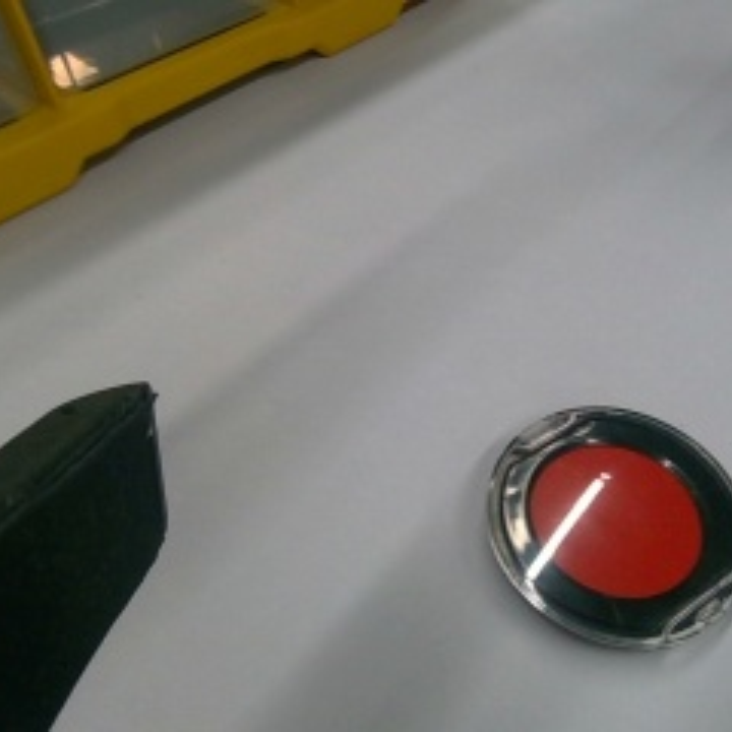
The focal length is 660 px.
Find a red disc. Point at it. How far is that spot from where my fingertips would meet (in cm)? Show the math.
Where the fingertips would meet: at (466, 410), depth ≈ 11.4 cm
Red disc: at (611, 507), depth ≈ 15.7 cm
Forward = object depth - fingertip depth = 15.7 - 11.4 = 4.3 cm
Right of the fingertips ≈ 3.8 cm
Down from the fingertips ≈ 2.6 cm
Straight-line distance = sqrt(forward^2 + right^2 + down^2) = sqrt(4.3^2 + 3.8^2 + 2.6^2) = 6.3 cm
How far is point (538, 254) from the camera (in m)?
0.232
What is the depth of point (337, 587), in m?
0.156
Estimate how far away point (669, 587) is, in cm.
14.6
